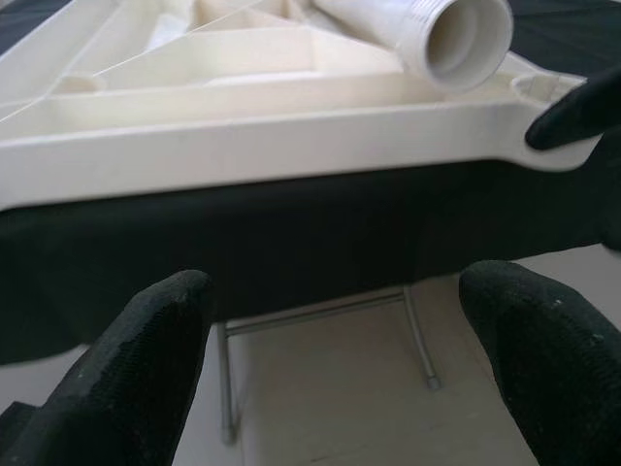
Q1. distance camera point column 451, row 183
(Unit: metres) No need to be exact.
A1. 0.23

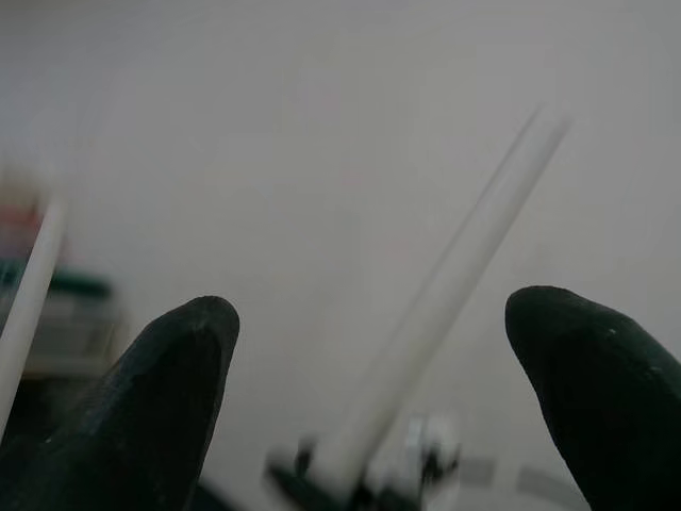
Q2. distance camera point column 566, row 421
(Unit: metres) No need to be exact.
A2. 0.08

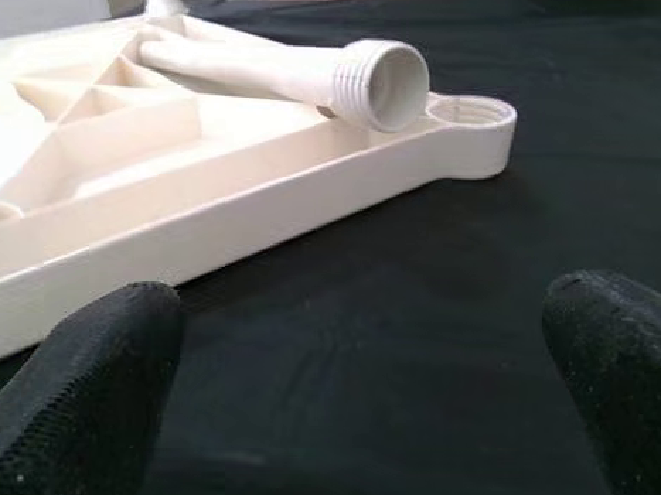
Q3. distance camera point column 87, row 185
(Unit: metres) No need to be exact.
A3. 0.36

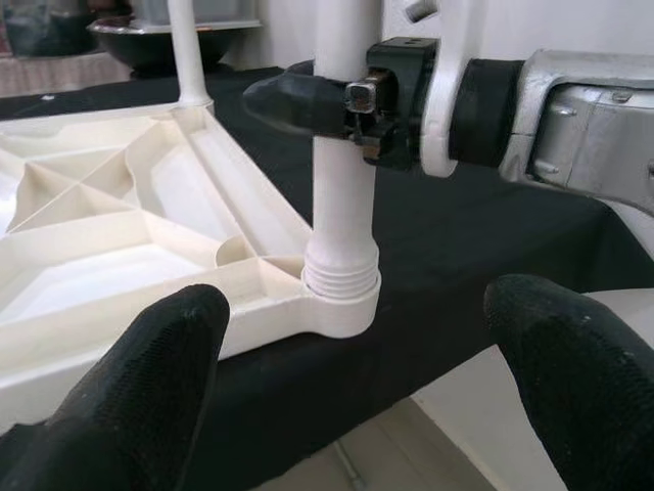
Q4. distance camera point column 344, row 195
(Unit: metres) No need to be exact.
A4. 0.24

